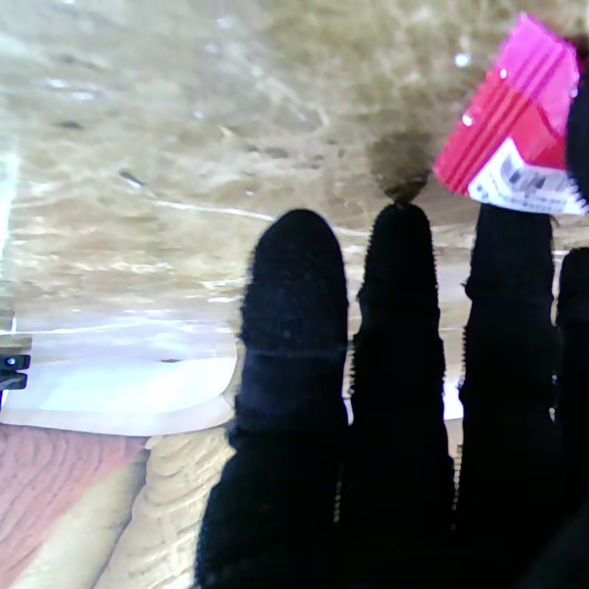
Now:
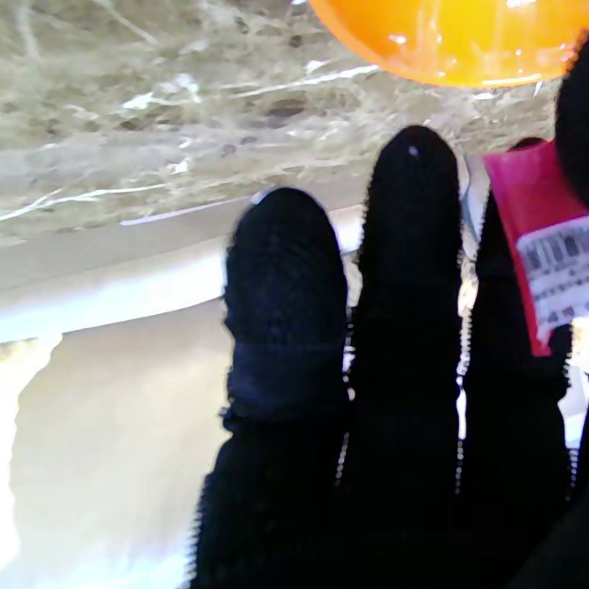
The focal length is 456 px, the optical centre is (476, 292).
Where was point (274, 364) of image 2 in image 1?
on the gripper
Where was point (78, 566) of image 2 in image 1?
out of view
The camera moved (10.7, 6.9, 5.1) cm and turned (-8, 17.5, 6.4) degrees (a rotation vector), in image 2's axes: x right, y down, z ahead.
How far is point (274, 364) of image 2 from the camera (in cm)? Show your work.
Same point in image 1: it moves with the camera, so can't triangulate
Estimated depth ~ 8.1 cm
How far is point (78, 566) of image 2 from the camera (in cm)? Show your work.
Same point in image 1: out of view, so can't triangulate
Estimated depth ~ 32.5 cm
